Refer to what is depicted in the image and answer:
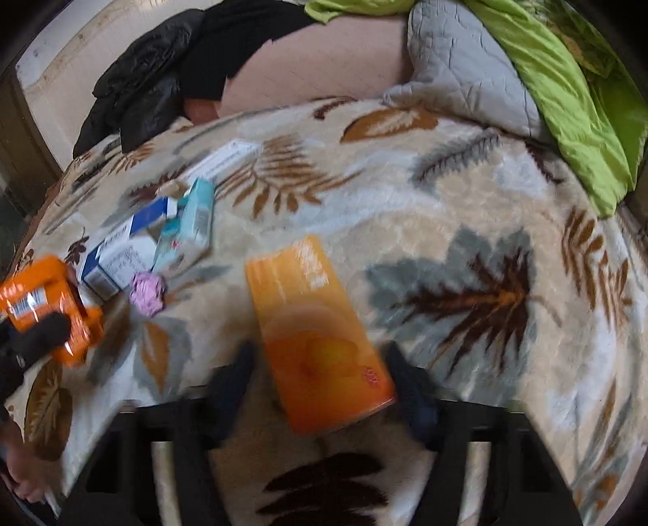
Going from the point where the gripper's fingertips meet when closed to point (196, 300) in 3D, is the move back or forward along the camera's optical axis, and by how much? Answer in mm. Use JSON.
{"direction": "forward", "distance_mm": 28}

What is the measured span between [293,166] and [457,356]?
0.216 m

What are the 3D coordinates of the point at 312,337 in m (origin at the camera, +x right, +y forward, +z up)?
(-0.003, 0.111, -0.026)

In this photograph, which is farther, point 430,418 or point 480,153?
point 480,153

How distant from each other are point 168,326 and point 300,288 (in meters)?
0.102

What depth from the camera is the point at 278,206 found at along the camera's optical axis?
7.80 inches

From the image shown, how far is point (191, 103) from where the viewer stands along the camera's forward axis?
377 millimetres

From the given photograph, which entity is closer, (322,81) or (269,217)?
(269,217)

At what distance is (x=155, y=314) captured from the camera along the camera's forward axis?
0.154 meters

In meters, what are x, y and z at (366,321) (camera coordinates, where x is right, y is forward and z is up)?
(0.026, 0.134, -0.023)

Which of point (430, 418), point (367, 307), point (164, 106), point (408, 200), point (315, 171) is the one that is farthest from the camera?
point (164, 106)

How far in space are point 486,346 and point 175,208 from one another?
0.237 m

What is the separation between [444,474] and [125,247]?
8.85 inches

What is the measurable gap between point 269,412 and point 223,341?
5.2 cm

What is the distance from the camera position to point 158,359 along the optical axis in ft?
0.446

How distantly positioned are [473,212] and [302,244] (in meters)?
0.149

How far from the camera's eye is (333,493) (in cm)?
8.6

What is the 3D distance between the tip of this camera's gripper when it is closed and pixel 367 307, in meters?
0.034

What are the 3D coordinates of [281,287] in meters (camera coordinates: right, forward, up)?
(-0.020, 0.129, -0.004)

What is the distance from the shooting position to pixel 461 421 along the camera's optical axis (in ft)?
0.203

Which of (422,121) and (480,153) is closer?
(480,153)

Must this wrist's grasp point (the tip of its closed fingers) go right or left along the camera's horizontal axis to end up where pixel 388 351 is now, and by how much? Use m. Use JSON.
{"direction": "right", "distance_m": 0.030}

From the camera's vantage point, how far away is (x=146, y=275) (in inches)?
5.92

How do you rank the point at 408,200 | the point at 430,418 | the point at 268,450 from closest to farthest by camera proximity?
1. the point at 430,418
2. the point at 268,450
3. the point at 408,200

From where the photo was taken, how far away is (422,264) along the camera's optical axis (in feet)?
0.490

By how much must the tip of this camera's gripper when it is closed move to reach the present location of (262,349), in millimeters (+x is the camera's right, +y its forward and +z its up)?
(-34, 6, -3)

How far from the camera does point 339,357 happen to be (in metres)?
0.104
